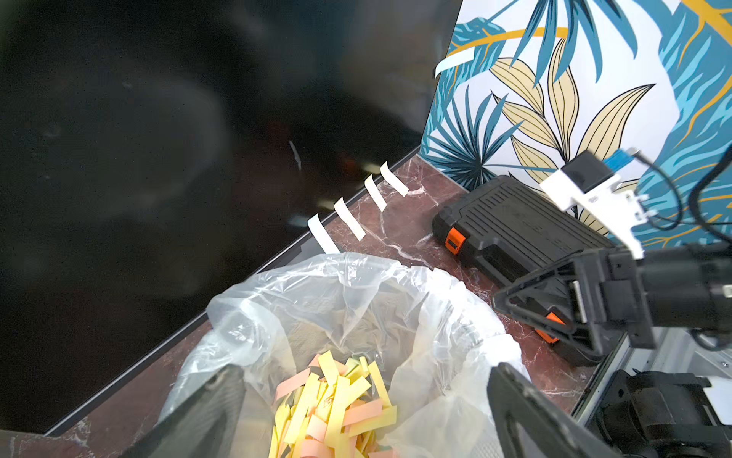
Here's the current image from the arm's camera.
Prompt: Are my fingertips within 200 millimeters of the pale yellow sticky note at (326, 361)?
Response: Nope.

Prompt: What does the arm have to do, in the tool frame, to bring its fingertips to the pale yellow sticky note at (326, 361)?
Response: 54 millimeters to the left / 229 millimeters down / 178 millimeters forward.

